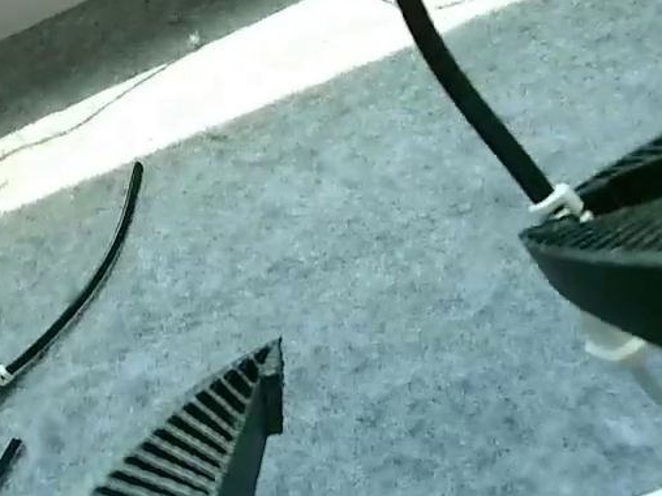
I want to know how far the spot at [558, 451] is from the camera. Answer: 19.4 centimeters.
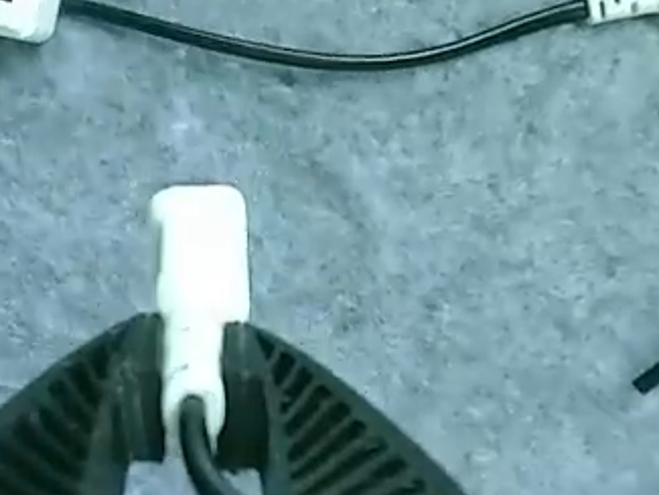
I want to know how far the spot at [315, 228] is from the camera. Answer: 23.6 centimeters.
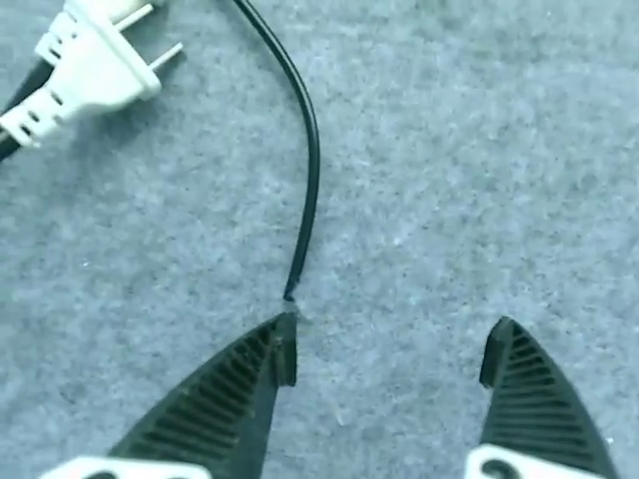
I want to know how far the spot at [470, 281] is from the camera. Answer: 14.0 centimeters.
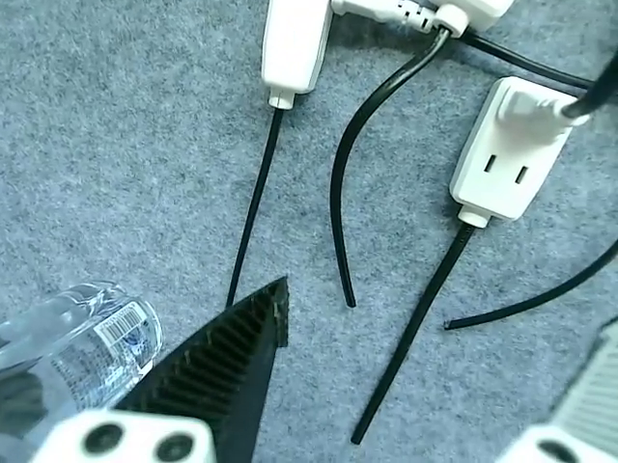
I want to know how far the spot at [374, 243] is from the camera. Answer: 19.5 centimeters.
